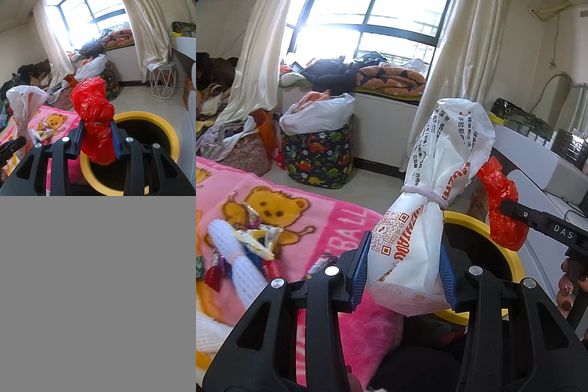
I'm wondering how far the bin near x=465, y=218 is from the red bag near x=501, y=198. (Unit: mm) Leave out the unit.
230
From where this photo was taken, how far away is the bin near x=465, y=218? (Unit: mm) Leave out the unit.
419
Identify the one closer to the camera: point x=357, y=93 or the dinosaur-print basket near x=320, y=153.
dinosaur-print basket near x=320, y=153
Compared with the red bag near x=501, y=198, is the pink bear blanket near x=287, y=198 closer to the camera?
No
